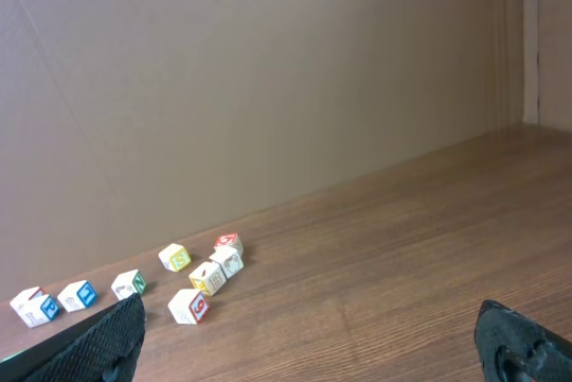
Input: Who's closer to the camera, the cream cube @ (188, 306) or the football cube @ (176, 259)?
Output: The cream cube.
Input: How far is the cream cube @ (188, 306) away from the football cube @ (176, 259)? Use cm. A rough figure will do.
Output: 15 cm.
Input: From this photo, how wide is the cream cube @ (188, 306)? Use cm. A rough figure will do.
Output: 5 cm.
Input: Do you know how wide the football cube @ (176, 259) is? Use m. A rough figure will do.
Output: 0.04 m.
